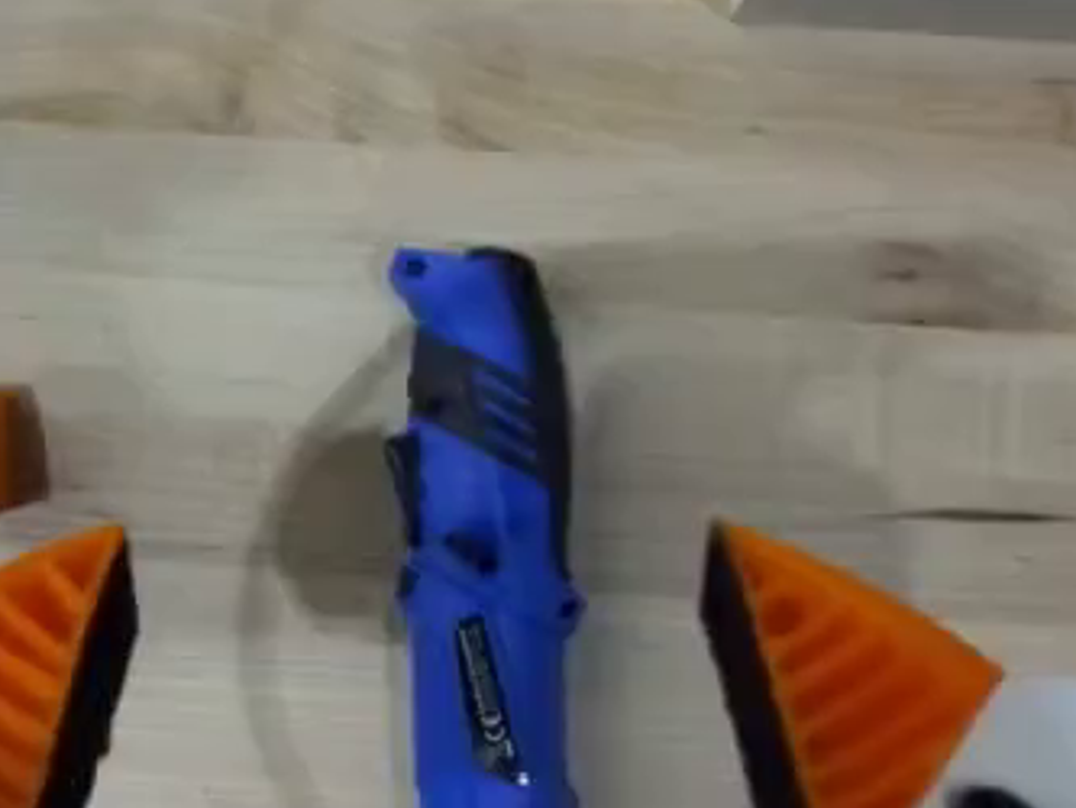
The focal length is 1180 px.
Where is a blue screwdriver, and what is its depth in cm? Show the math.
Pixel: (483, 609)
Opposite edges: (405, 618), (576, 612)
Size in pixels = √((576 - 405)² + (618 - 612)²) = 171 px
True size ≈ 5.1 cm
Distance from the camera = focal length × true size / size in pixels = 1180 × 5.1 / 171 = 35.2 cm
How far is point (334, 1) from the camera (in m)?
0.368
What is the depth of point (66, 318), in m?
0.380
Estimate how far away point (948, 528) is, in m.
0.373
